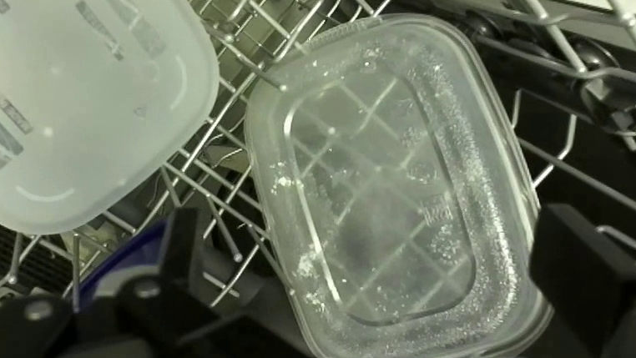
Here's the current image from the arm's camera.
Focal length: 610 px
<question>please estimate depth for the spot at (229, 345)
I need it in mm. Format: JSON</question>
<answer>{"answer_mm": 92}</answer>
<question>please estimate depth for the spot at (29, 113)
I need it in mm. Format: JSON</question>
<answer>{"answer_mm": 254}</answer>
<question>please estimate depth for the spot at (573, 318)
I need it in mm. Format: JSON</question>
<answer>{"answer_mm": 148}</answer>
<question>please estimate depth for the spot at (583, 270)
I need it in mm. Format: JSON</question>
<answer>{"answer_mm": 144}</answer>
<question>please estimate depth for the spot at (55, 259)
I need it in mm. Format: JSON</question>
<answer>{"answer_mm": 417}</answer>
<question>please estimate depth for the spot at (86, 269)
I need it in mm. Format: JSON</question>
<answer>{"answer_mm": 412}</answer>
